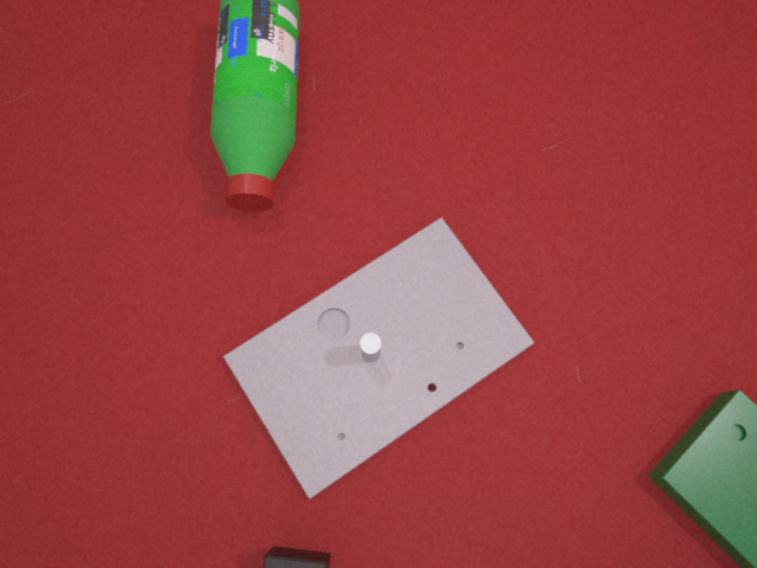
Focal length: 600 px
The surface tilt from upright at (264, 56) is 69 degrees.
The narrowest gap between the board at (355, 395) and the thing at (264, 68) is 6.4 centimeters.
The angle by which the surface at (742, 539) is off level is 0 degrees.
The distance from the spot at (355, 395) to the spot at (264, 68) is 21.1 centimeters.
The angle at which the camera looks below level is 75 degrees.
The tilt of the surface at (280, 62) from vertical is 44 degrees.
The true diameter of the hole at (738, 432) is 1.0 centimeters.
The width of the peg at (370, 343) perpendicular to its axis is 1.2 centimeters.
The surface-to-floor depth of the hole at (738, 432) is 0.3 centimeters.
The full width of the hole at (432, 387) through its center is 0.5 centimeters.
